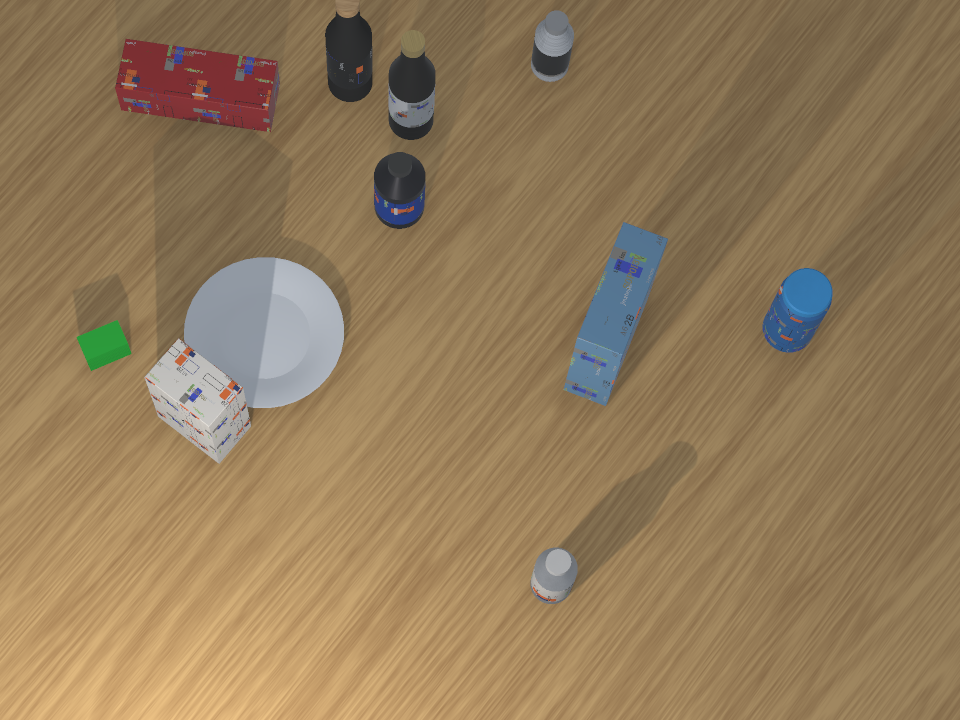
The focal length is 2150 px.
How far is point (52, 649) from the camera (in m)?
2.62
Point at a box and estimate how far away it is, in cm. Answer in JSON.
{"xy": [198, 400], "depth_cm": 255.8}
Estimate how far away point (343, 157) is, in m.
2.85
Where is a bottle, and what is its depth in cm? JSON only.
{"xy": [349, 53], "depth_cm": 273.6}
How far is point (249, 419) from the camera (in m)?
2.69
